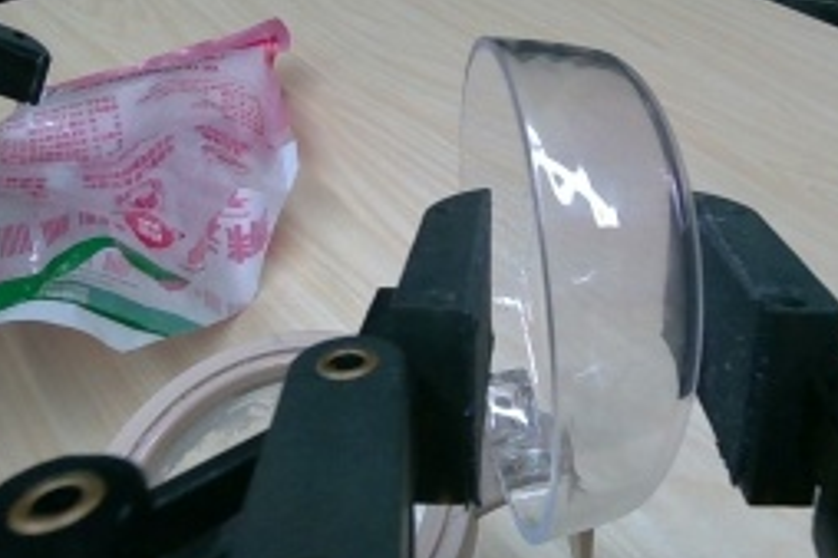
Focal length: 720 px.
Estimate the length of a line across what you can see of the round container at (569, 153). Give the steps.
Physical size ≈ 6.6 cm
Edge pixels: (564, 46), (610, 519)
Size in the image = √((610 - 564)² + (519 - 46)²) = 475 px
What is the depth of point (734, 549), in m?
0.230
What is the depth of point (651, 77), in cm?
43.5
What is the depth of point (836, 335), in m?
0.075
